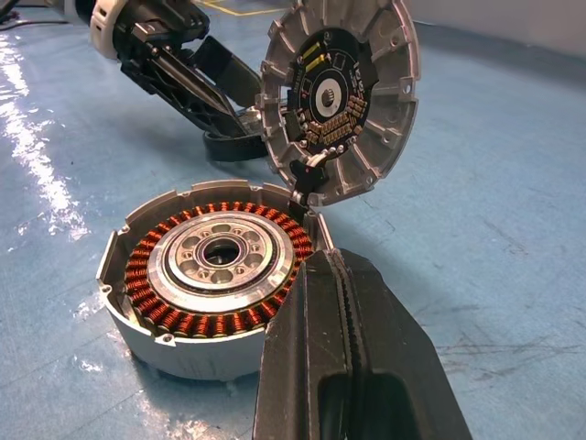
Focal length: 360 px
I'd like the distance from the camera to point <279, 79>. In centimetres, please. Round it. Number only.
17
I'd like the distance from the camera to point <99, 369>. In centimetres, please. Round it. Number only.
14
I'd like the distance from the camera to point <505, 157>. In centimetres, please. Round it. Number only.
27
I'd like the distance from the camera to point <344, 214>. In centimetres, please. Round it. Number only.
22
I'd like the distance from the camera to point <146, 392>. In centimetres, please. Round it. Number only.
13
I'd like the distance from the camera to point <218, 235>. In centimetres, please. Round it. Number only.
16
